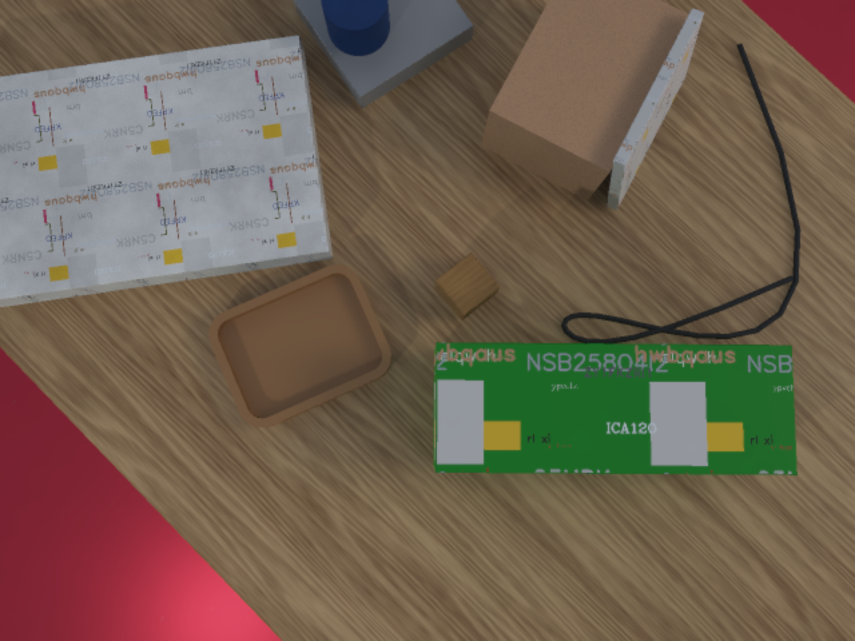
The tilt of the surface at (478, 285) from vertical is 90 degrees.
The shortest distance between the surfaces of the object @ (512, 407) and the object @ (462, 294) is 22 millimetres.
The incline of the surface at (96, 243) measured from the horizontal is 0 degrees.
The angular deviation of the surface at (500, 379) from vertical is 90 degrees.
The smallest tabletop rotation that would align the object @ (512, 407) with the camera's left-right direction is 0 degrees.
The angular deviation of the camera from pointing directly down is 6 degrees.
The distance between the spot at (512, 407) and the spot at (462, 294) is 96 millimetres.
